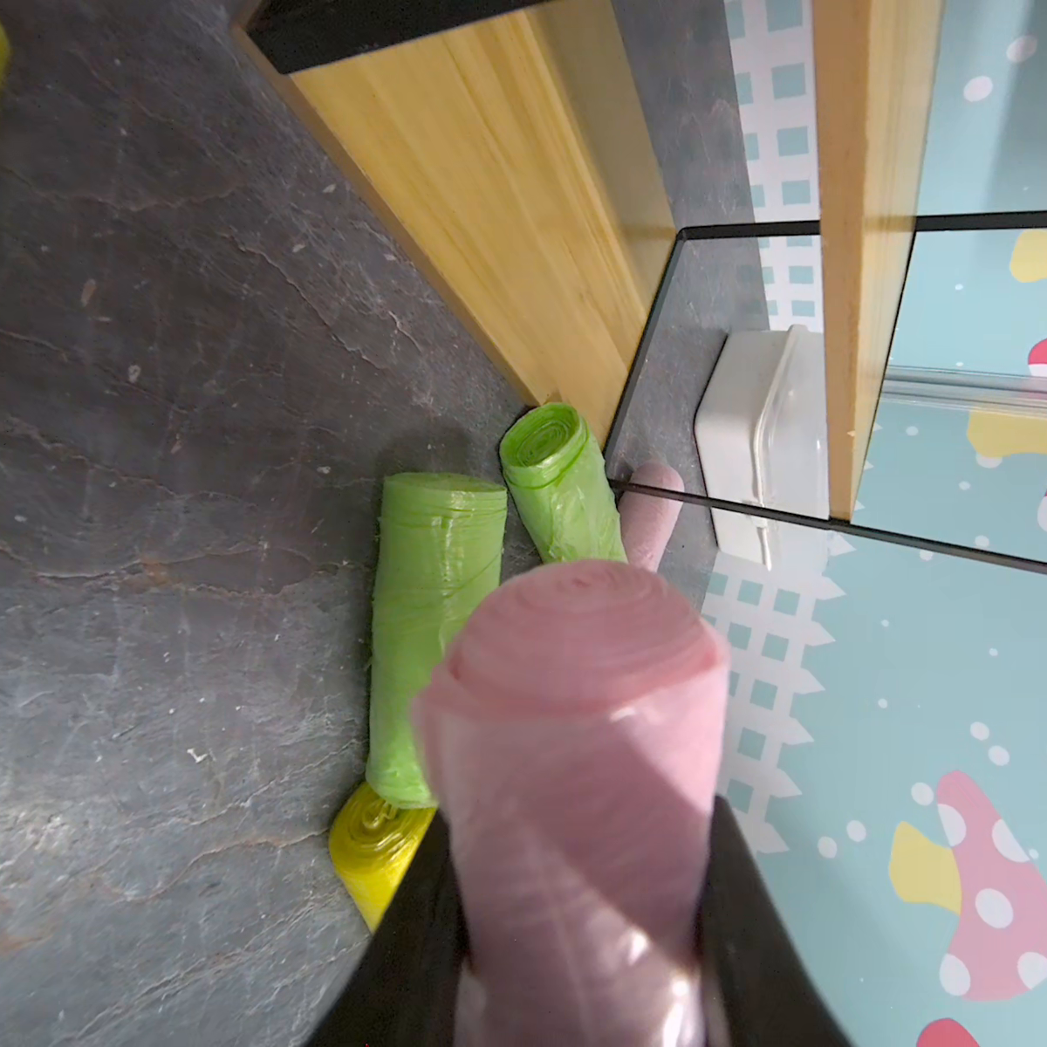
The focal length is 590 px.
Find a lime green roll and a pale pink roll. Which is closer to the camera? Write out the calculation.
Lime green roll: at (550, 452), depth ≈ 31.4 cm
Pale pink roll: at (573, 703), depth ≈ 6.7 cm
Depths: 6.7 < 31.4
Answer: pale pink roll
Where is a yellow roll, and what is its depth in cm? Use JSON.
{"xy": [375, 831], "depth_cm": 25.0}
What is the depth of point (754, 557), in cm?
73.0
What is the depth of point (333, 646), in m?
0.25
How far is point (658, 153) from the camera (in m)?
0.42
